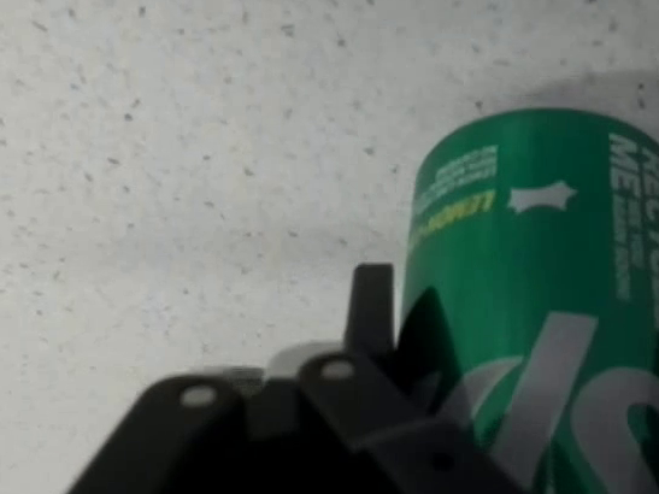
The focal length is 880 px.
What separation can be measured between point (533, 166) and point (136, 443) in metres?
0.089

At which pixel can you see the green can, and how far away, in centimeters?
[546,196], 15.6 centimeters

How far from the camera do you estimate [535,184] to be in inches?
6.23

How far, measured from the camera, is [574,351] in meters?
0.139

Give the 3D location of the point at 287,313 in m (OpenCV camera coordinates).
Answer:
(-0.013, 0.021, 0.283)

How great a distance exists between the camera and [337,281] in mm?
262

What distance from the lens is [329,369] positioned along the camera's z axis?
0.410 ft

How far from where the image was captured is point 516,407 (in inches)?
5.34

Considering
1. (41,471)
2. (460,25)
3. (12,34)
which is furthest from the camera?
(41,471)

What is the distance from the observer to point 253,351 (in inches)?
12.10

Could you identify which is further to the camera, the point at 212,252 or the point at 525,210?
the point at 212,252

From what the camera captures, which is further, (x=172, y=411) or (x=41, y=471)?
(x=41, y=471)

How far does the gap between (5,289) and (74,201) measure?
7.1 centimetres

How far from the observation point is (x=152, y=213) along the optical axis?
25.8cm

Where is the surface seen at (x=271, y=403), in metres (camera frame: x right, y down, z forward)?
(-0.008, 0.022, 0.124)

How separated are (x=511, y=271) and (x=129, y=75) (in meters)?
0.113

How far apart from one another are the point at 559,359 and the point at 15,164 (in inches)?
7.00

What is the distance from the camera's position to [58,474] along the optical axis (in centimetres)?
45.4
